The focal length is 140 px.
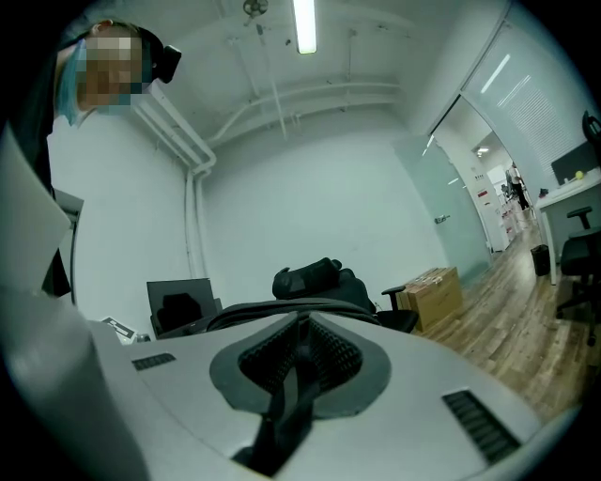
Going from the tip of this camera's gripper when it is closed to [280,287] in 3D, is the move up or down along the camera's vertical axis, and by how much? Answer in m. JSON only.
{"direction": "down", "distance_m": 0.198}

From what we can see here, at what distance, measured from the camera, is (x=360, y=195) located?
6.170 feet

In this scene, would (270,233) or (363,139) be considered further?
(363,139)

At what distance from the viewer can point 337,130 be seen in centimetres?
215.1

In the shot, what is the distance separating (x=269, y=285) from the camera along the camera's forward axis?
5.651 ft

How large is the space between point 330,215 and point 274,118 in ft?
6.450

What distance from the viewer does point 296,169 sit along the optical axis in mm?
2017

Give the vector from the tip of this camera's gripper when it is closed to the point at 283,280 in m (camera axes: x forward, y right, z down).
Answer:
(0.689, -0.101, 0.162)

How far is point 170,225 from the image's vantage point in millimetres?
1234

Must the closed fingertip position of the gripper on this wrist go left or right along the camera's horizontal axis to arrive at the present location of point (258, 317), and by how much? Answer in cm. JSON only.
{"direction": "left", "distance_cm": 5.9}

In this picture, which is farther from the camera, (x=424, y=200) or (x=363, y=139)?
(x=363, y=139)

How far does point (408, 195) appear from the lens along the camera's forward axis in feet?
5.972

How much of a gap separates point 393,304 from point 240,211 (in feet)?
7.077

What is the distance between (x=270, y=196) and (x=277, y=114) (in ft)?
4.977

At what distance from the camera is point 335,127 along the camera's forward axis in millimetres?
2169

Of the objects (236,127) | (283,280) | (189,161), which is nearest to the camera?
(283,280)

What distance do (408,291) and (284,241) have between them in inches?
63.76

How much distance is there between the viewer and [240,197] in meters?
1.956

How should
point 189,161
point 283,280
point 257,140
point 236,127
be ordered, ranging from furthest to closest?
point 257,140
point 236,127
point 189,161
point 283,280

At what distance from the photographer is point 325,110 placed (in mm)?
2301

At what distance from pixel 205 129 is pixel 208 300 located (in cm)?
261.5

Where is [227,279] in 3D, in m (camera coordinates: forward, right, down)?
(1.736, -0.983, 0.486)

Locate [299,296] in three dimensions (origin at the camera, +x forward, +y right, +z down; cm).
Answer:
(74.3, -1.6, 28.9)

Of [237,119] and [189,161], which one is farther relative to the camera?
[237,119]

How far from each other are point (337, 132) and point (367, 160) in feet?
2.536

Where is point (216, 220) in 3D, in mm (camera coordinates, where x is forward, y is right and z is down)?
(1893, -1251, -328)

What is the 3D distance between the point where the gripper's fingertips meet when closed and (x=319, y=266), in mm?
688
